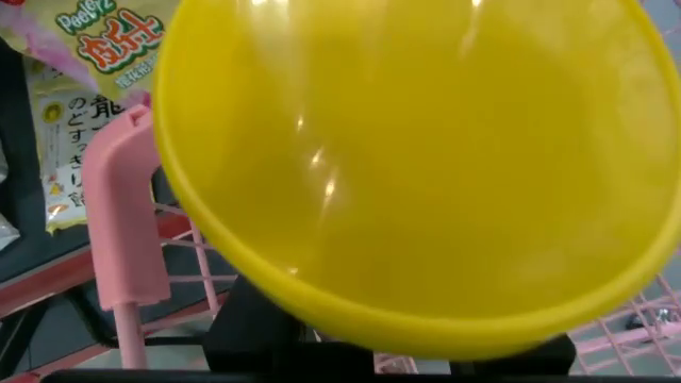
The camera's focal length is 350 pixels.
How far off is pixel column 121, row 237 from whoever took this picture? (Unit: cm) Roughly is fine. 14 centimetres
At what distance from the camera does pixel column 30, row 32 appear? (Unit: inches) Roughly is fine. 10 inches
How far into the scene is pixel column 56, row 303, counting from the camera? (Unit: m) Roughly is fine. 0.83 metres
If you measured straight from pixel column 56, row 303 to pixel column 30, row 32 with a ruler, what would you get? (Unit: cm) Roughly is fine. 81 centimetres
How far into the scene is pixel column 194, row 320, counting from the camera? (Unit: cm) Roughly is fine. 84 centimetres
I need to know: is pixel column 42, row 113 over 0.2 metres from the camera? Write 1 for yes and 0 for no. 1
